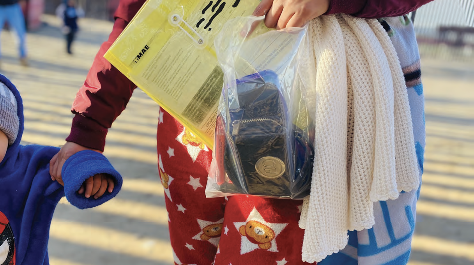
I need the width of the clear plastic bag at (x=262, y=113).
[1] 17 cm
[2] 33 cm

[1]

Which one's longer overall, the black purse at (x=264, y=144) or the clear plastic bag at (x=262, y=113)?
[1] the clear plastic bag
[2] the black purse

[1]

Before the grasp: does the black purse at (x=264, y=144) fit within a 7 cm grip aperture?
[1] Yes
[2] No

[2]

